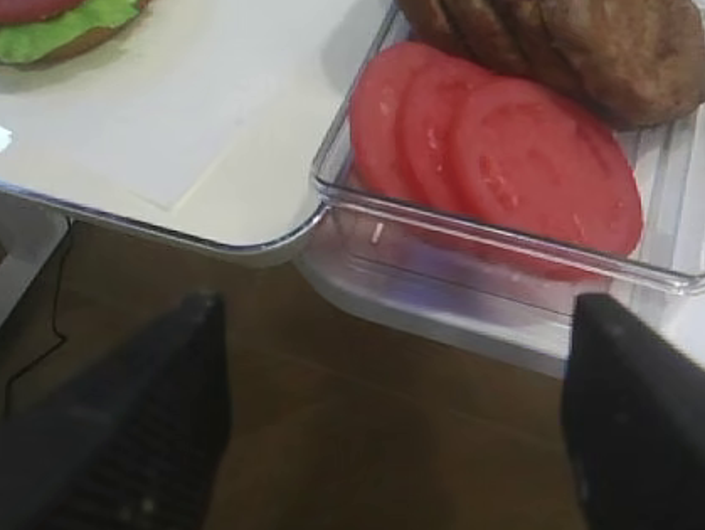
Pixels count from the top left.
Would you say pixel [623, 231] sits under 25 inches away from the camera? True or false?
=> true
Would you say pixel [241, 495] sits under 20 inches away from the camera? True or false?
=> false
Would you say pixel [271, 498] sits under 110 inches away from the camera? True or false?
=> true
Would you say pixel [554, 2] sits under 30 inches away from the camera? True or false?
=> true
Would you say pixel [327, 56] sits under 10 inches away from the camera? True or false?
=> false
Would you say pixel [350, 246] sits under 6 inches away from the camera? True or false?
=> false
